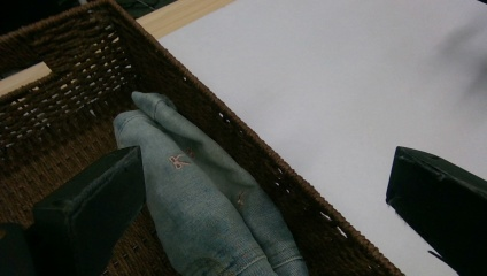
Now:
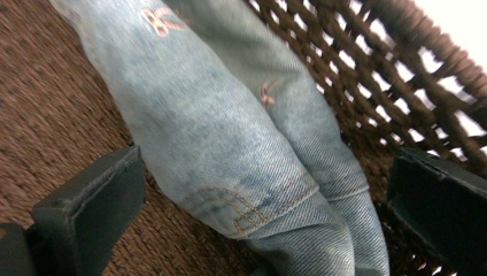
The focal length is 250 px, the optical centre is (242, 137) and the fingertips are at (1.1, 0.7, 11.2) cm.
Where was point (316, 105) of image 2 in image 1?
[266, 205]
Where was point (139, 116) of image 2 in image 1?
[162, 214]
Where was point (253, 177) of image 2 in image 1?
[224, 249]
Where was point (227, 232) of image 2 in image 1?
out of view
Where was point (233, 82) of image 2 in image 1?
[217, 193]
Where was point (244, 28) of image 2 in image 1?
[223, 163]
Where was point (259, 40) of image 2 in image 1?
[232, 170]
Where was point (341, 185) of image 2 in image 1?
[280, 256]
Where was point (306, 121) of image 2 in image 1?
[260, 215]
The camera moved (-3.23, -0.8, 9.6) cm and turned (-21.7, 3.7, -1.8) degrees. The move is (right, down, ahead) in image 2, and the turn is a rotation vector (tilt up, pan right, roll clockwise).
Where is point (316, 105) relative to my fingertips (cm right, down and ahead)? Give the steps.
In image 1: (266, 205)
Lens distortion: small
Corrected for the turn = (266, 205) rotated by (21.7, -3.7, 1.8) degrees = (249, 109)
Disparity in x = 249 - 316 = -67 px
Pixels from centre = 249 - 242 = 7 px
Depth = (focal length × move right - pixels from centre × move ahead) / disparity = (250 × (-3.23) - 7 × 9.6) / (-67) = (-807.5 - 67.2) / (-67) = -874.7 / (-67) = 13.1 cm
Right of the camera = (x - centre x) × depth / focal length = (316 - 242) × 13.1 / 250 = 3.9 cm
Down from the camera = (y - centre y) × depth / focal length = (105 - 137) × 13.1 / 250 = -1.7 cm
Offset = (right, down, depth) - fingertips = (3.9, -1.7, 13.1) - (1.1, 0.7, 11.2) = (2.8, -2.4, 1.9) cm
Between the fingers? no
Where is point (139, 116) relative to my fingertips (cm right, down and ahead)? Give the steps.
In image 1: (162, 214)
Lens distortion: small
Corrected for the turn = (162, 214) rotated by (21.7, -3.7, 1.8) degrees = (146, 115)
Disparity in x = 146 - 139 = 7 px, too small to triangulate
Depth by eye ≈ 12.6 cm
Right of the camera = (x - centre x) × depth / focal length = (139 - 242) × 12.6 / 250 = -5.2 cm
Down from the camera = (y - centre y) × depth / focal length = (116 - 137) × 12.6 / 250 = -1.1 cm
Offset = (right, down, depth) - fingertips = (-5.2, -1.1, 12.6) - (1.1, 0.7, 11.2) = (-6.3, -1.8, 1.4) cm
Between the fingers? no
